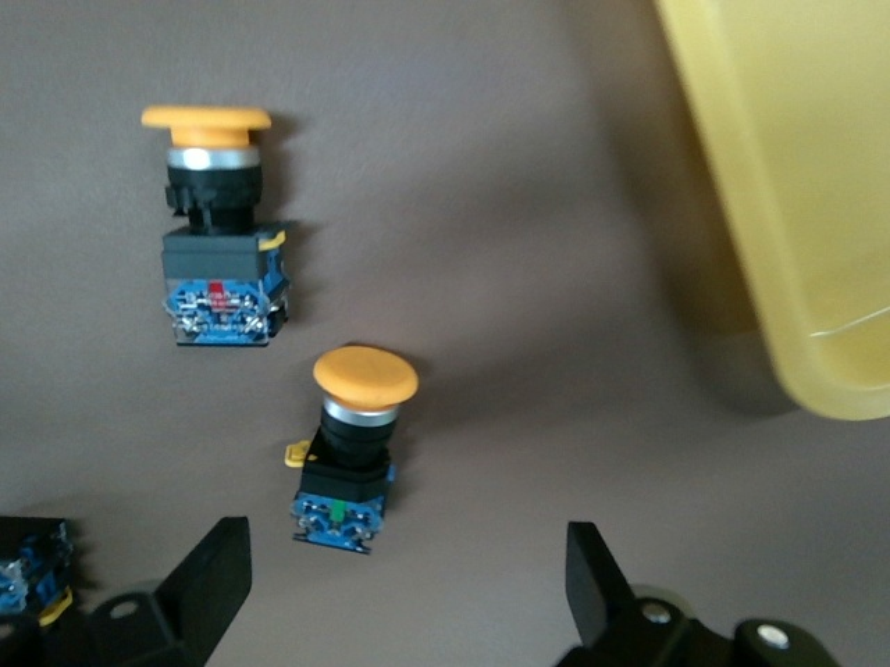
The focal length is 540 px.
(1) How far is the yellow button near column 366, row 378 from where the picture was taken?
a: 19.7 cm b: 10.0 cm
Solution: a
(2) How far into the scene is the yellow tray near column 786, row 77, counting from the camera?
a: 18.7 cm b: 36.3 cm c: 9.7 cm
Solution: a
(3) In the image from the wrist camera, what shift lines the gripper up on the yellow tray?
a: 13.0 cm to the left; 14.7 cm down b: 13.0 cm to the left; 14.7 cm up c: 13.0 cm to the right; 14.7 cm up d: 13.0 cm to the right; 14.7 cm down
Solution: c
(4) You're looking through the wrist camera. How would you move to aim straight at the yellow button near column 366, row 378?
a: 1.9 cm to the left; 4.0 cm up b: 1.9 cm to the left; 4.0 cm down
Solution: a
